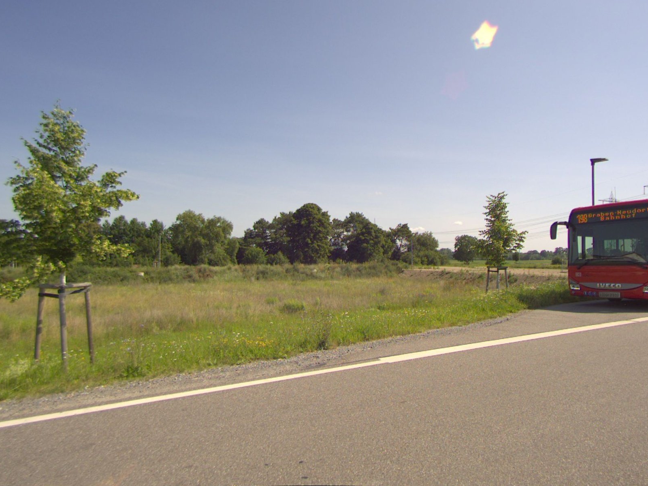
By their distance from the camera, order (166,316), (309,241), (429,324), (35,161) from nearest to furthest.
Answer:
(35,161)
(429,324)
(166,316)
(309,241)

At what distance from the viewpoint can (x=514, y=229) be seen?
51.8ft

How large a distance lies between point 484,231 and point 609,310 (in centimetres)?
637

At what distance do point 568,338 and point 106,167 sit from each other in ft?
26.4

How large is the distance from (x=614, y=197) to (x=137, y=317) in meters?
20.9

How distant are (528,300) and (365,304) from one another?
16.6 metres

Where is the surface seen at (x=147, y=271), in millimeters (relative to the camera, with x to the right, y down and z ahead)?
(-21129, 3234, 47420)

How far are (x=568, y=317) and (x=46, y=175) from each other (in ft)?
33.2

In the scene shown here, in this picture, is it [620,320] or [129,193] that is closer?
[129,193]

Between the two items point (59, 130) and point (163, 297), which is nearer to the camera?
point (59, 130)

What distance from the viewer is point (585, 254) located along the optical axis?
12225 millimetres

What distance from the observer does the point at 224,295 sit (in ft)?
99.0

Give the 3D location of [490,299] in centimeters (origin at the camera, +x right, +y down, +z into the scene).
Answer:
(461, 151, 1112)

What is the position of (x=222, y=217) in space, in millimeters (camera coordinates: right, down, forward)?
(-19773, -4707, 77231)

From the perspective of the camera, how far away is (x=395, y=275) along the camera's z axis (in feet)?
186

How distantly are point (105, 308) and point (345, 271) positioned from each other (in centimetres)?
3955

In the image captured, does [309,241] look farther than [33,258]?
Yes

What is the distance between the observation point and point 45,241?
6049mm

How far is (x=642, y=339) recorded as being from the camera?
22.3 ft

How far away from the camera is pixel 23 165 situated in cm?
581

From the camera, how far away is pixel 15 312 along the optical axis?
22040 mm

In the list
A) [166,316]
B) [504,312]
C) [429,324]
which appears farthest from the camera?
[166,316]

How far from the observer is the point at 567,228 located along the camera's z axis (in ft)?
42.6
